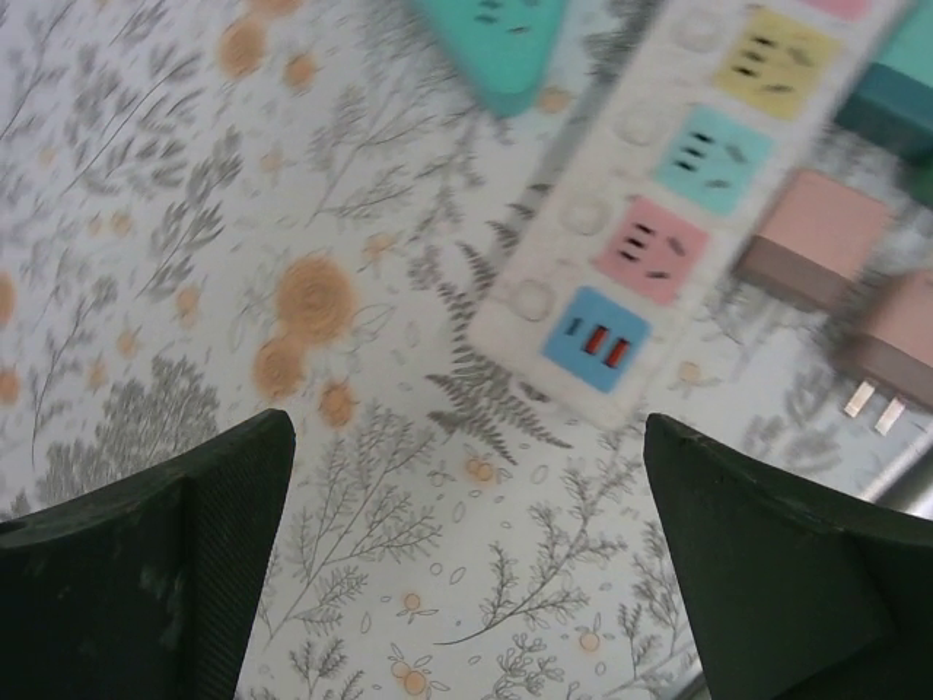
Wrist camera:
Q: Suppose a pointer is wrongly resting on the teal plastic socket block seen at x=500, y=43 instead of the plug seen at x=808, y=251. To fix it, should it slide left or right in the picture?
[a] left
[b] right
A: b
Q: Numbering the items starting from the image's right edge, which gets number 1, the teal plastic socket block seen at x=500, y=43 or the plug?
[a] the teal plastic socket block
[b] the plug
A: b
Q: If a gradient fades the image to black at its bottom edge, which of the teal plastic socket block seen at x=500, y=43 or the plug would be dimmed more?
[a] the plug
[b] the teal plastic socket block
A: a
